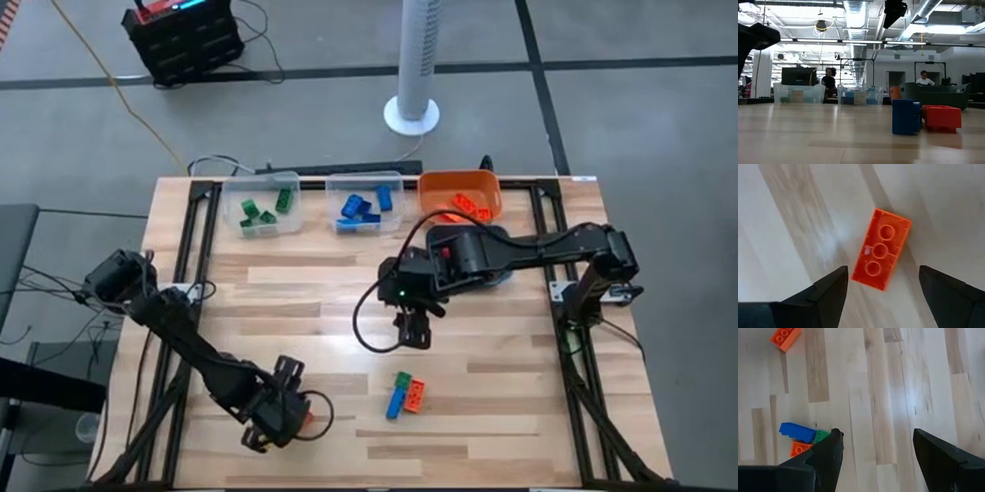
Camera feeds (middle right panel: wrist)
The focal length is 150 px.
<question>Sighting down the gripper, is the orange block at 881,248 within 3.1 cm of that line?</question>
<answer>yes</answer>
